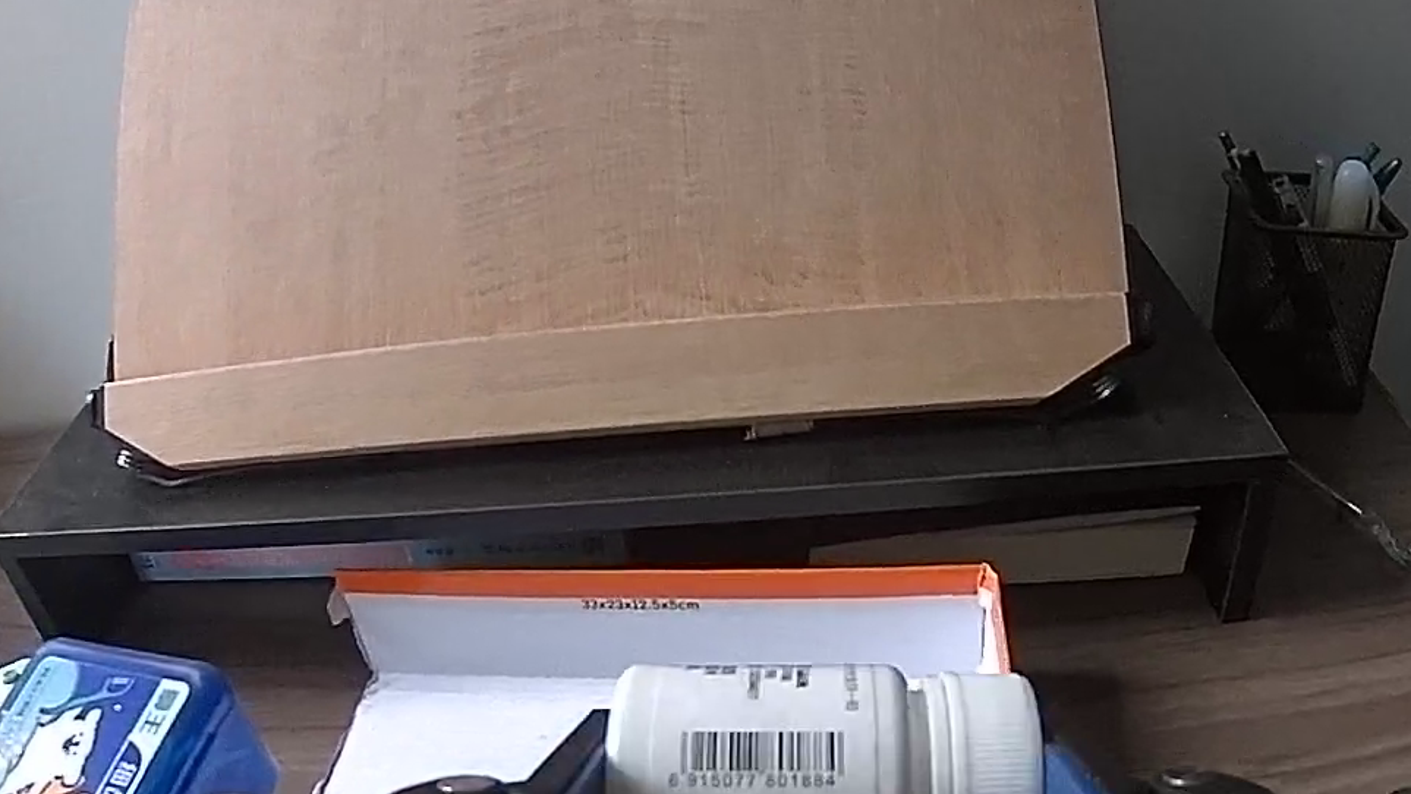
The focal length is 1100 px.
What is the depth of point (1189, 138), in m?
0.50
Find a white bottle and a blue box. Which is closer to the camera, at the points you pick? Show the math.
White bottle: at (742, 775), depth ≈ 12.1 cm
Blue box: at (98, 741), depth ≈ 16.8 cm
Compare the depths: 12.1 < 16.8
Answer: white bottle
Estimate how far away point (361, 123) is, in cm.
36.7
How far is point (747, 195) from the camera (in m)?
0.37
